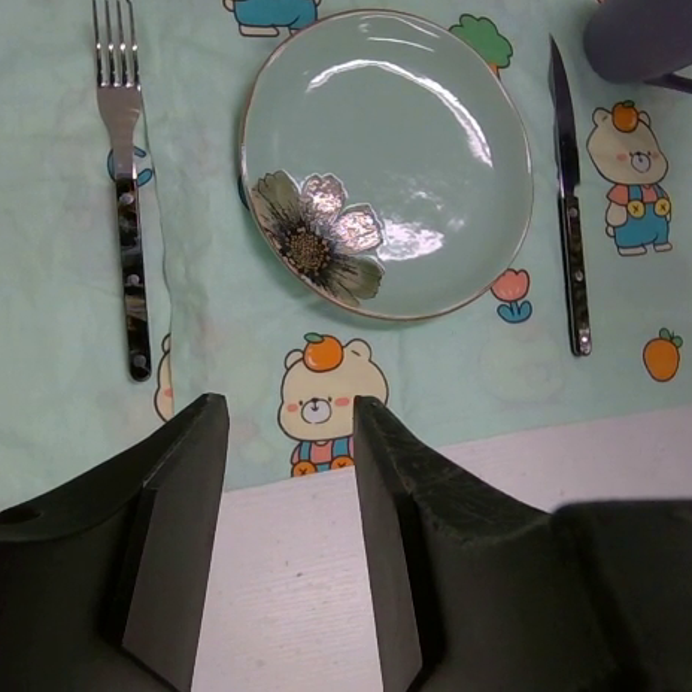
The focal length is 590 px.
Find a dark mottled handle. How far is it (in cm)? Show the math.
Pixel: (129, 203)
Edge pixels: (126, 177), (141, 381)
Span in pixels = sqrt((141 - 126)^2 + (381 - 177)^2) = 205 px
Real span: about 11.7 cm
Distance from the camera = focal length * real span / span in pixels = 590 * 11.7 / 205 = 33.7 cm
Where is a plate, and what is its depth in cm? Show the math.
Pixel: (387, 158)
Edge pixels: (386, 12), (386, 318)
Span in pixels = 318 - 12 = 306 px
Real span: about 20.5 cm
Distance from the camera = focal length * real span / span in pixels = 590 * 20.5 / 306 = 39.5 cm
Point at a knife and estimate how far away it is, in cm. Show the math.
Pixel: (565, 139)
Edge pixels: (559, 49), (580, 355)
Span in pixels = sqrt((580 - 559)^2 + (355 - 49)^2) = 307 px
Real span: about 22.6 cm
Distance from the camera = focal length * real span / span in pixels = 590 * 22.6 / 307 = 43.4 cm
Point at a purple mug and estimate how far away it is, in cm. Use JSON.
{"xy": [658, 24], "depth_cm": 37.8}
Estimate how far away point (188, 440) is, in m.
0.109
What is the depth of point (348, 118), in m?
0.376
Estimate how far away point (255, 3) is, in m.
0.363
